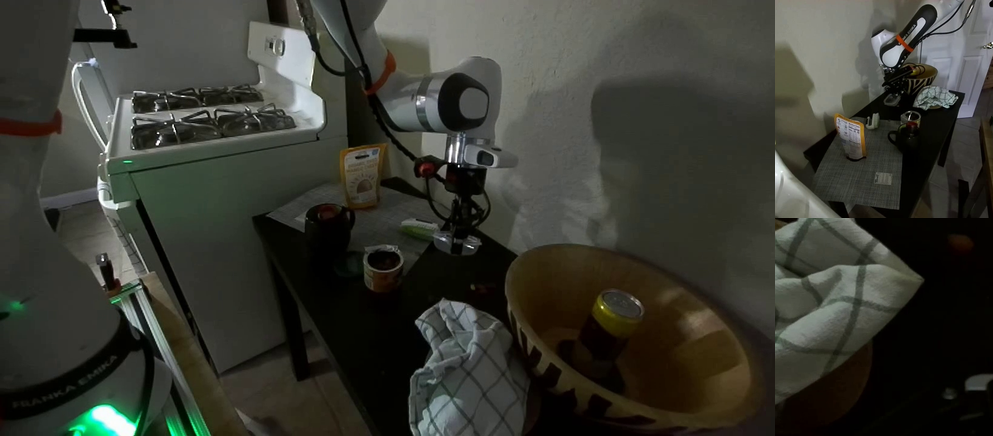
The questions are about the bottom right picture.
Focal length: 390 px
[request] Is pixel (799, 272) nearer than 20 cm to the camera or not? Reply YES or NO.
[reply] NO
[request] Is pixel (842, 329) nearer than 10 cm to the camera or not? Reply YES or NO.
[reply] NO
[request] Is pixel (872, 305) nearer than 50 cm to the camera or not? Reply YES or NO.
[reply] YES
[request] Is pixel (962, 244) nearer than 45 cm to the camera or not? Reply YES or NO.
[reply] YES
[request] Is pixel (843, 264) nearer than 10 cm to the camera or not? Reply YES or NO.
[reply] NO
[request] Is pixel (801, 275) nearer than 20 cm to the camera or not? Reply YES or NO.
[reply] NO
